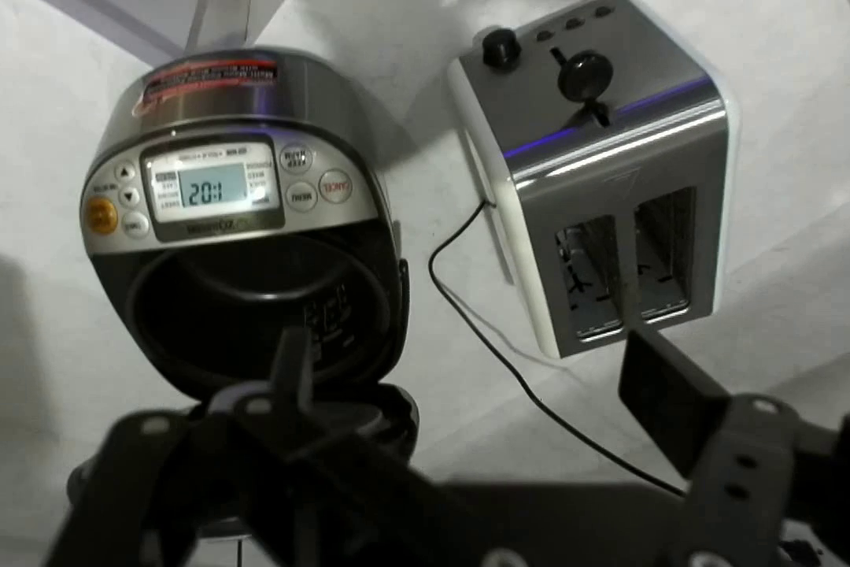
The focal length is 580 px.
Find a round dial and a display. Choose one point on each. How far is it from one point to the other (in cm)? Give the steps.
Round dial: at (500, 50), depth ~ 43.4 cm
Display: at (212, 184), depth ~ 36.9 cm
Offset in the image plane ~ 23.0 cm
Depth offset = 43.4 - 36.9 = 6.5 cm
Total distance = sqrt(offset in the image plane**2 + depth offset**2) = sqrt(23.0**2 + 6.5**2) = 23.9 cm
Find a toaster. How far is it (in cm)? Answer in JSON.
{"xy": [600, 176], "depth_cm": 37.3}
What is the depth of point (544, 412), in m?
0.89
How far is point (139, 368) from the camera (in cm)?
77.6
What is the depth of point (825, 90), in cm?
56.3
